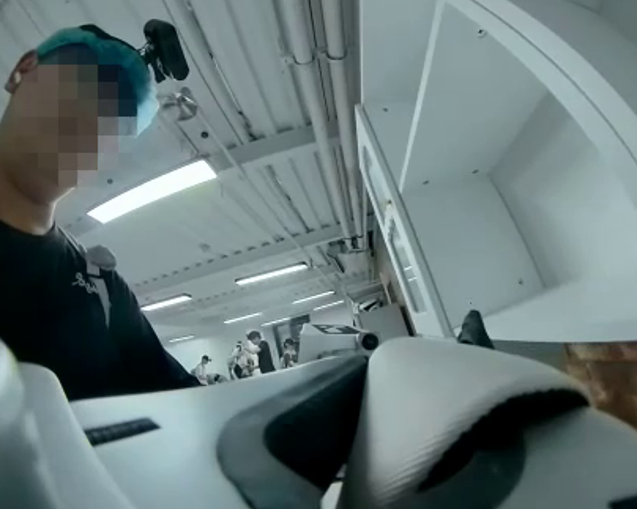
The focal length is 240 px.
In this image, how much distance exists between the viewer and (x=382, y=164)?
53.0 cm

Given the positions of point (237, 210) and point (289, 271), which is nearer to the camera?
point (237, 210)

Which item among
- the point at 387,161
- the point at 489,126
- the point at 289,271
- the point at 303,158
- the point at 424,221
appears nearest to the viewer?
the point at 489,126

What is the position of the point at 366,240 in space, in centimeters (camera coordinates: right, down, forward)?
(66.3, -19.8, 329.4)

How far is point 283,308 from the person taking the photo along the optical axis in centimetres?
426.5

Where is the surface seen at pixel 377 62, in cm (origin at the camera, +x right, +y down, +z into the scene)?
(11.9, -46.9, 47.0)

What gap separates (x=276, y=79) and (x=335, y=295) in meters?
3.345

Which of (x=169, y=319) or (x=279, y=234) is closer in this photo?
(x=279, y=234)

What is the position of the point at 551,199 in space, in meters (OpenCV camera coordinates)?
(0.412, -0.099, 0.294)

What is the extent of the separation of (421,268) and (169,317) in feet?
17.454

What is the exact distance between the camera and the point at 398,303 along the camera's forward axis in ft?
9.104

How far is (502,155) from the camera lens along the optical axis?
1.276ft

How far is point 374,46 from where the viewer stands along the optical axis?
431 mm

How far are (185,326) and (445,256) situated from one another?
531.1 centimetres

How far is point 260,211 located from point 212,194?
25.25 inches

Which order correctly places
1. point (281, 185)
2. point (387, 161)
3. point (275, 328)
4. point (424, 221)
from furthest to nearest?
1. point (275, 328)
2. point (281, 185)
3. point (387, 161)
4. point (424, 221)

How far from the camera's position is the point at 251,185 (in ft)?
7.891

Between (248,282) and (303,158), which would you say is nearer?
(303,158)

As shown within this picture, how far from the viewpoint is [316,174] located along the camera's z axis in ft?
8.102

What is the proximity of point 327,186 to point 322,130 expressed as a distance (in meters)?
1.282

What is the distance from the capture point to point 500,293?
0.385 metres

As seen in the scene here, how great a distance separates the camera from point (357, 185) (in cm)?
207.2

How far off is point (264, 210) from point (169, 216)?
1093 mm
